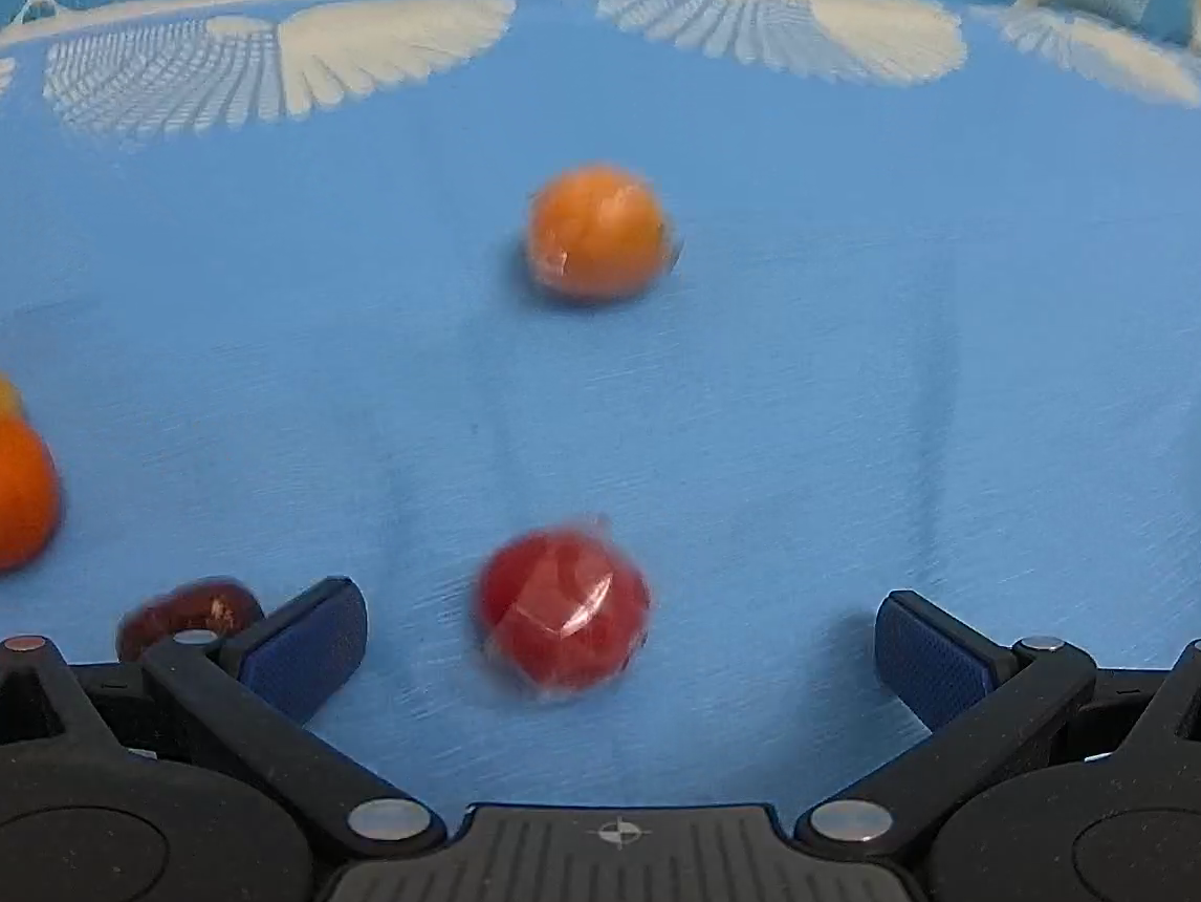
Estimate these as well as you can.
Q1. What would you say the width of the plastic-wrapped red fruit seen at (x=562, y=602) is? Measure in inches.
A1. approximately 1.2 in

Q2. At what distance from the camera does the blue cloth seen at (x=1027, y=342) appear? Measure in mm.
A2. approximately 223 mm

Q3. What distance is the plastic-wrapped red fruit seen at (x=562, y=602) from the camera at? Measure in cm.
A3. approximately 12.6 cm

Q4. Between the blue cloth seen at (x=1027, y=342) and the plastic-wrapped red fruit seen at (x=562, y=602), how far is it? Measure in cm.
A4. approximately 17.6 cm

